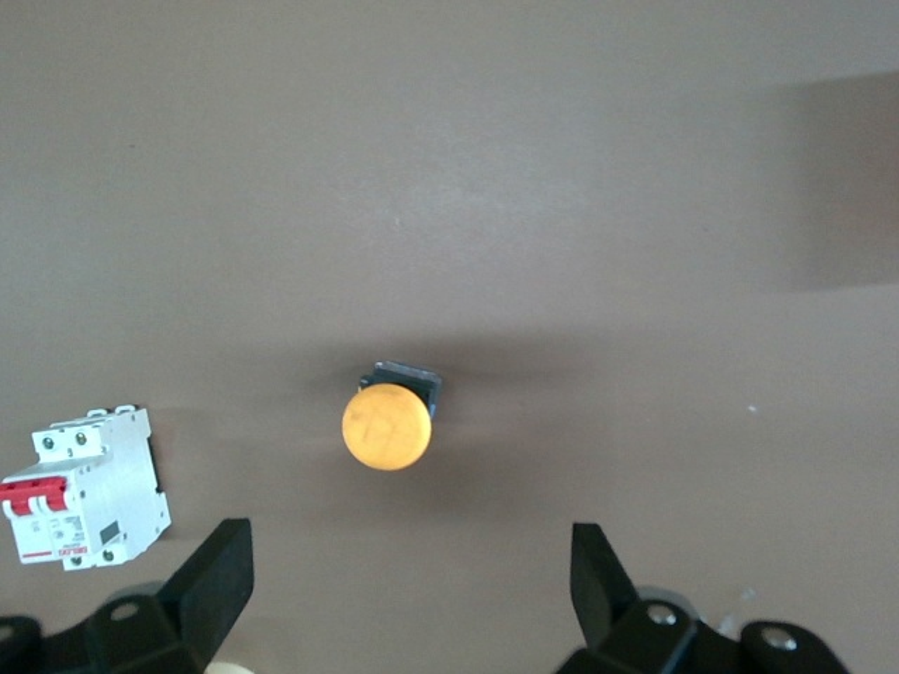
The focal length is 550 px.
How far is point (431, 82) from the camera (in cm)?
29.2
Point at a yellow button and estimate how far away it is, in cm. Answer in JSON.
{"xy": [385, 417], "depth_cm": 23.8}
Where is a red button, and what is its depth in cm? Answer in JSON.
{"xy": [17, 492], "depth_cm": 25.3}
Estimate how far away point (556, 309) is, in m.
0.306
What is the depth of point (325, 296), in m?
0.308
